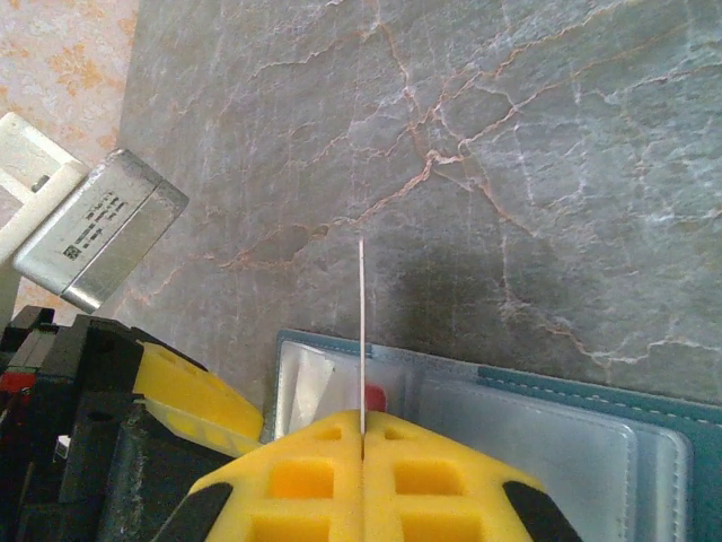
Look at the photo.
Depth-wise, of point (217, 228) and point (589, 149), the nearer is point (589, 149).
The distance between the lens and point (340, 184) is 0.174 meters.
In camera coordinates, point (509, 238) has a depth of 0.117 meters.
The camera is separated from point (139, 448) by 0.108 meters.
